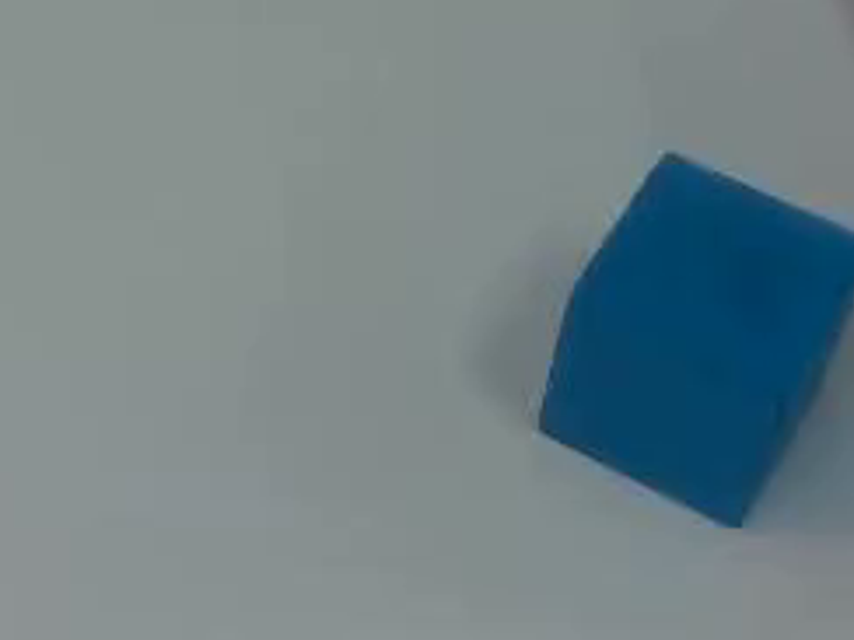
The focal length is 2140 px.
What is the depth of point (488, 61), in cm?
55.4
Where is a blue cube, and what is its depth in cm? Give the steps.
Position in the image: (708, 313)
Edges: (628, 473), (766, 198)
Size in pixels = √((766 - 628)² + (473 - 198)²) = 308 px
Actual size ≈ 6.6 cm
Distance = focal length · actual size / size in pixels = 2140 · 6.6 / 308 = 45.9 cm
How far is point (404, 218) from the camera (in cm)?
51.8
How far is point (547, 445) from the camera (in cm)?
47.6
